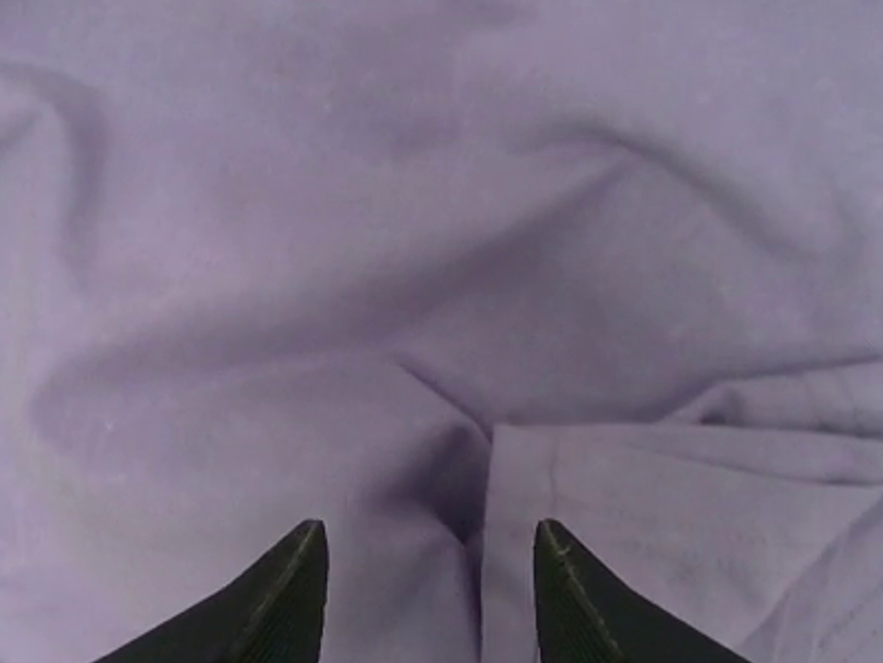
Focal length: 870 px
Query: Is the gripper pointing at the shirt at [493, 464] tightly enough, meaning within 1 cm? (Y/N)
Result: N
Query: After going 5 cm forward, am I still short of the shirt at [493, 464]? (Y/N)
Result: N
